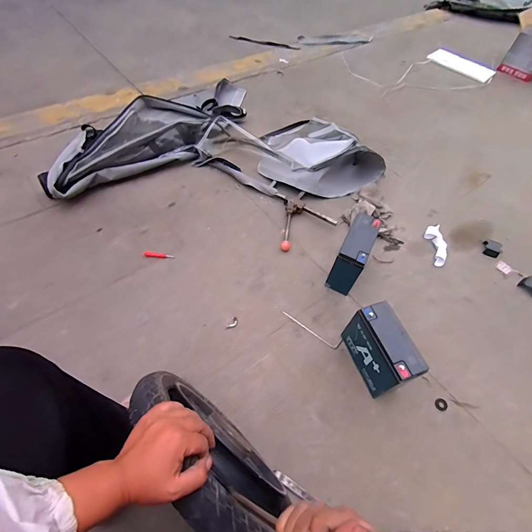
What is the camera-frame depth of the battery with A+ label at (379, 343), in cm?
76.3
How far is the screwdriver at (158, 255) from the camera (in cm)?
96.3
